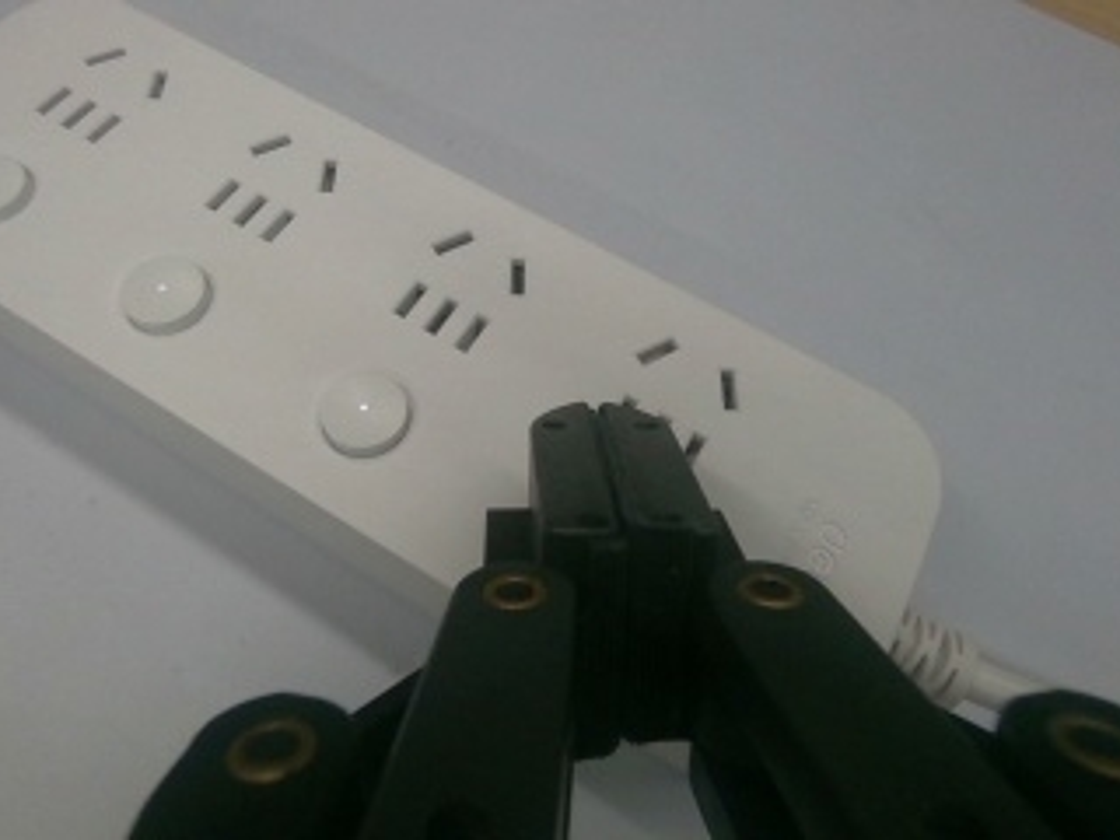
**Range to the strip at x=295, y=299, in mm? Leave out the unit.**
132

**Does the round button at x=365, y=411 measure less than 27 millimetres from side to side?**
Yes

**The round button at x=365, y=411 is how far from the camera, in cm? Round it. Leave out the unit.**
12

